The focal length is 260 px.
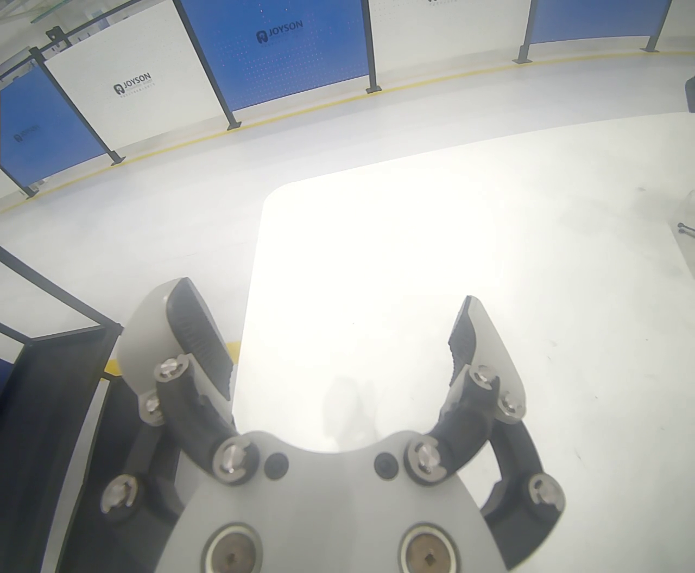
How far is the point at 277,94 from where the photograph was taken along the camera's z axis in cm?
250.1

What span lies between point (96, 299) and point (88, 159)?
8.213 feet

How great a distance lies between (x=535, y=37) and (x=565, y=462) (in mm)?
3550

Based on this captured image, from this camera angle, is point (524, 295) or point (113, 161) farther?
point (113, 161)

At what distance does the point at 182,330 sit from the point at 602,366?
30.3 cm

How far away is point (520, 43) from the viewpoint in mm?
2209

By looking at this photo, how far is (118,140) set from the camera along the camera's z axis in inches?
107.83

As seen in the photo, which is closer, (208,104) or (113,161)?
(208,104)

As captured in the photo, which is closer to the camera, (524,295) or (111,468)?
(524,295)

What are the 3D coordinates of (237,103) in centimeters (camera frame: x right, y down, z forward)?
(-101.5, -184.1, 254.8)

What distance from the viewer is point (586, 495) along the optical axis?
0.524 ft

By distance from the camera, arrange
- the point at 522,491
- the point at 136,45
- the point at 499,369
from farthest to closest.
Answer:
the point at 136,45 > the point at 499,369 > the point at 522,491

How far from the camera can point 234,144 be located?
2.411 metres

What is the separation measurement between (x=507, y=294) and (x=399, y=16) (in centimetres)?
294.9

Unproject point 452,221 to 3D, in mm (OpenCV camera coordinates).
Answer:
(149, -84, 336)

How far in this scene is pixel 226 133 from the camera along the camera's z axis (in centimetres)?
262.5

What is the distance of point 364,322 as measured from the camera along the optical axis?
27.5cm

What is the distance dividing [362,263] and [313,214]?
0.133m

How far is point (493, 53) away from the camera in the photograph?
2.297m

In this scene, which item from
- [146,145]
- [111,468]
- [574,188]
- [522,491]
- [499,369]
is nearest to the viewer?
[522,491]

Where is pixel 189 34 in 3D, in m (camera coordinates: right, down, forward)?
(-1.279, -2.169, 2.059)

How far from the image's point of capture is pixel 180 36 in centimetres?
206.1

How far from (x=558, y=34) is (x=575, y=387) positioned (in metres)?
3.609
